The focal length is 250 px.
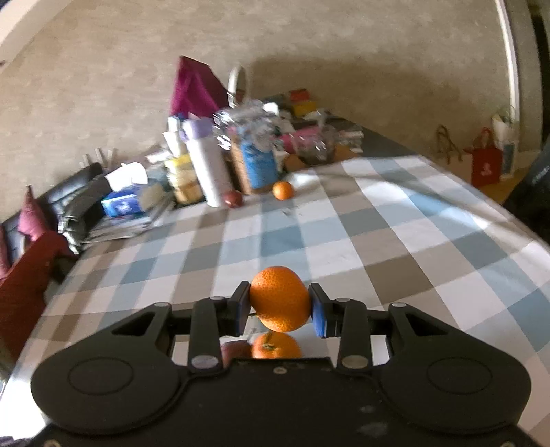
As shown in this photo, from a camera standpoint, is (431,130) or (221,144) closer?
(221,144)

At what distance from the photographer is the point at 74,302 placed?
0.341 metres

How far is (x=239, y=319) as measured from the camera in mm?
94

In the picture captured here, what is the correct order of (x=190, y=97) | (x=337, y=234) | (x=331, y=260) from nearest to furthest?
(x=331, y=260) → (x=337, y=234) → (x=190, y=97)

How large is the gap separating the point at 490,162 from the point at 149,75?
256.6cm

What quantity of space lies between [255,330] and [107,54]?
1.936 m

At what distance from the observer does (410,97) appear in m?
1.436

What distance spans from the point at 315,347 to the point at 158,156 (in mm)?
871

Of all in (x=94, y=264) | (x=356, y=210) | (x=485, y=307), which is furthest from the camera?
(x=94, y=264)

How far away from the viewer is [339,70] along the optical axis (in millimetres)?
1358

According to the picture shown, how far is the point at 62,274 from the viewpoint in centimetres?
47.7

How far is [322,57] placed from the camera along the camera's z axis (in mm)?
1315

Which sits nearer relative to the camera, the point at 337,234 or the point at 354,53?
the point at 337,234

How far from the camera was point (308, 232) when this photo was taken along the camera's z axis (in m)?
0.375

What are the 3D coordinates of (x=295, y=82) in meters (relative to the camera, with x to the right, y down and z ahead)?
(0.088, -0.873, 1.391)

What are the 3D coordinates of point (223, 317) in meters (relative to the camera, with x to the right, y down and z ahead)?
(-0.022, 0.035, 0.091)

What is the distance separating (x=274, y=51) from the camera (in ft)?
4.214

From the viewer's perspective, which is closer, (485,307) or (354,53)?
(485,307)

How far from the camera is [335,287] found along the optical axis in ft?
0.894

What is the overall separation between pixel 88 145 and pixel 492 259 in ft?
7.166

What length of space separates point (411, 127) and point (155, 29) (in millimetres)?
1846

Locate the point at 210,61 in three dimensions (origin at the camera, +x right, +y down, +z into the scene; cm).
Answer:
(-43.2, -99.7, 128.8)

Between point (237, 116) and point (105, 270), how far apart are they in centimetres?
39.6
